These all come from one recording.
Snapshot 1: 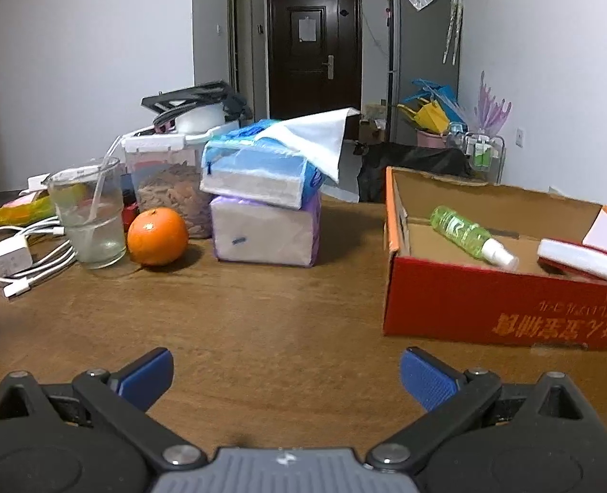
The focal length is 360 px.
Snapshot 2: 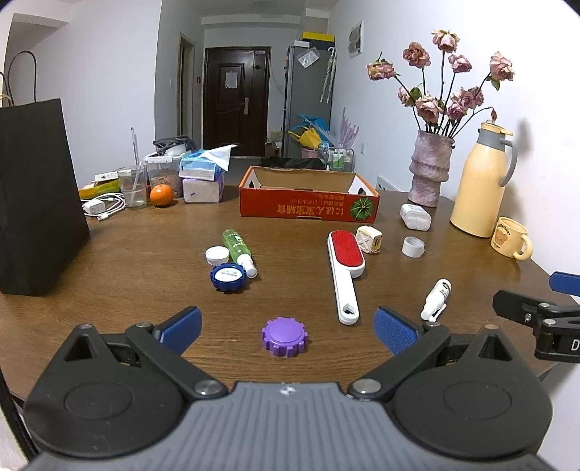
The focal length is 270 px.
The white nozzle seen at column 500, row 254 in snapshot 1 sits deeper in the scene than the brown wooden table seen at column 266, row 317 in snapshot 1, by 0.051 meters.
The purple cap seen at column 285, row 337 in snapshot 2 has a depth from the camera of 0.290 meters.
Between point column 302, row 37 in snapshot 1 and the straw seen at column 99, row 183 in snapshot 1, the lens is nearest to the straw seen at column 99, row 183 in snapshot 1.
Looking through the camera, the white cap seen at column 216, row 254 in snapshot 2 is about 0.439 meters away.
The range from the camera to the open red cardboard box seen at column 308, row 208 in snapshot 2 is 0.610 meters.
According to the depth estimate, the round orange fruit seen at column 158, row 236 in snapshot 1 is 0.323 meters from the camera.
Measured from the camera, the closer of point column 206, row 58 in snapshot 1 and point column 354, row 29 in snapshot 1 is point column 206, row 58 in snapshot 1.
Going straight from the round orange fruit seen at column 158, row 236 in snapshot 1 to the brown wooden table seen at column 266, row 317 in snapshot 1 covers 0.135 meters.
